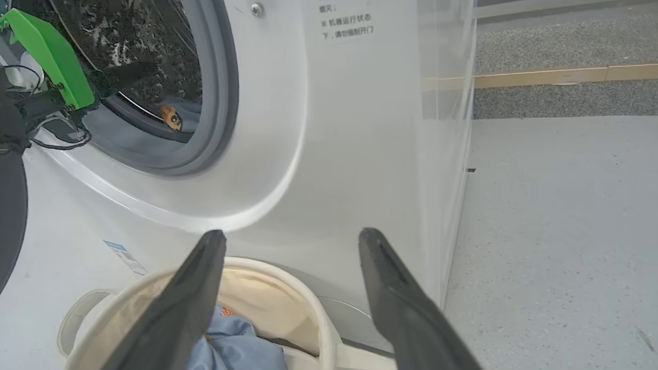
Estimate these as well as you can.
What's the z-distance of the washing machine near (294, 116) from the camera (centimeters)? around 25.5cm
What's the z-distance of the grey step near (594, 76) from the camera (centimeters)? around 74.0cm
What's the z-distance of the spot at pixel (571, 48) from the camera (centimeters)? around 79.2cm
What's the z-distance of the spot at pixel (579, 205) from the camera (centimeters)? around 61.8cm
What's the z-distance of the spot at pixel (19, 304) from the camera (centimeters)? around 69.8cm
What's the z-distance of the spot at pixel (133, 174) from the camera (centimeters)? around 42.4cm
